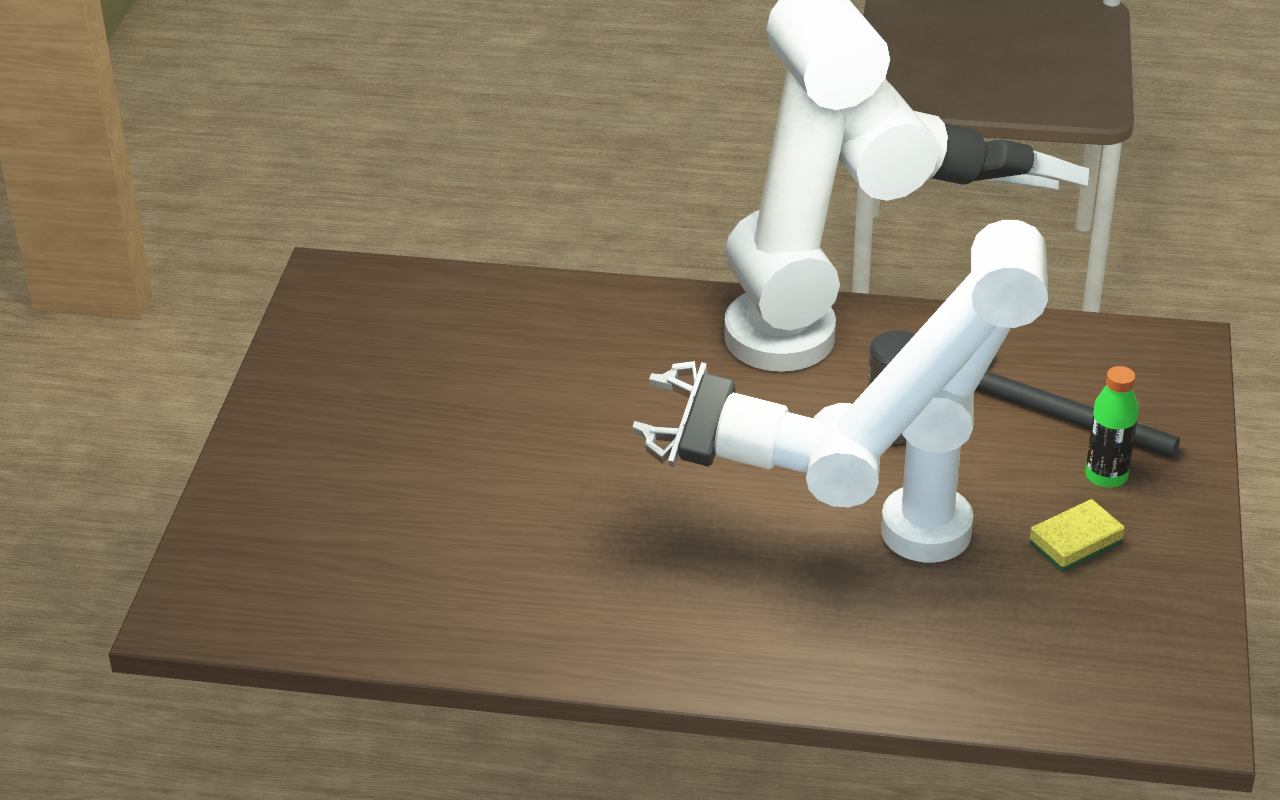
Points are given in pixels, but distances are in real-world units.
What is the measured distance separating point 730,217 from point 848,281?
0.283 metres

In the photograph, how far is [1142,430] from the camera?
2.723m

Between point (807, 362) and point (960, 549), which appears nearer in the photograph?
point (960, 549)

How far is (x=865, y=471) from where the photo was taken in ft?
8.101

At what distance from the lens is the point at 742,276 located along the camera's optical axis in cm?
282.0

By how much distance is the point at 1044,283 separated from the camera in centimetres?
235.3

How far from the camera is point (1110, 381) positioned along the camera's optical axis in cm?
261.0

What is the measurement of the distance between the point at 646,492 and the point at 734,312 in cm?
30.8

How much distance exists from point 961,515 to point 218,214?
7.046 ft

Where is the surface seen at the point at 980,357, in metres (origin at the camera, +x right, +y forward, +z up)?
(0.346, 2.434, 0.043)

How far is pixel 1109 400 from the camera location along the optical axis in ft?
8.599

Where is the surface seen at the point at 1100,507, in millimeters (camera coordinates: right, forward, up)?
(504, 2623, -118)

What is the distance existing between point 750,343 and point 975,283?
52.3 cm

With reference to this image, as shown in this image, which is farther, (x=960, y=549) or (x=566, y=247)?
(x=566, y=247)

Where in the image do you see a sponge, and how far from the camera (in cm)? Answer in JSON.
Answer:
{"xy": [1076, 535], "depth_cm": 258.8}

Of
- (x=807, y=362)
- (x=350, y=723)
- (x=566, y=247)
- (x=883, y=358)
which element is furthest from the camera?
(x=566, y=247)

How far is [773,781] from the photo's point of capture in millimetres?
3296

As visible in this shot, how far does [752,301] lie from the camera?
110.95 inches
